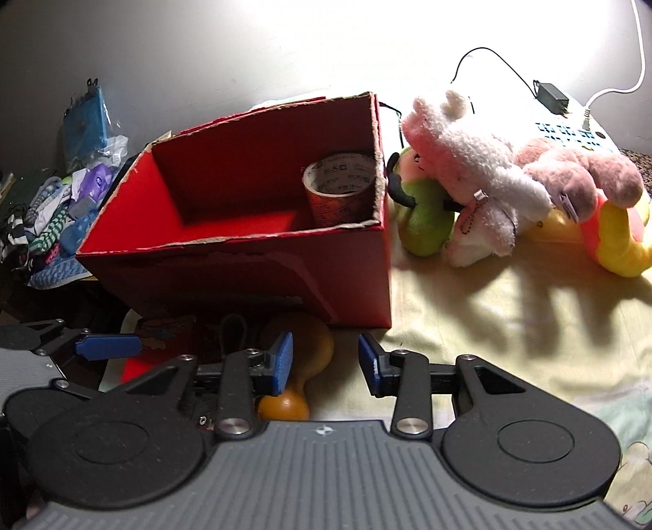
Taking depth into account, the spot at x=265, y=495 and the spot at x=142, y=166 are 40.1 centimetres apart.
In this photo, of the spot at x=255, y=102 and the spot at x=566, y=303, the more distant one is the spot at x=255, y=102.
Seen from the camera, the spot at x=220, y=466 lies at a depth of 4.4 centimetres.
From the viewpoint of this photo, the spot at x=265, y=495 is 3.8 centimetres away.
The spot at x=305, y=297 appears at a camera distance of 23.1 centimetres.
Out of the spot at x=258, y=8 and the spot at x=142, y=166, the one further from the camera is the spot at x=258, y=8.
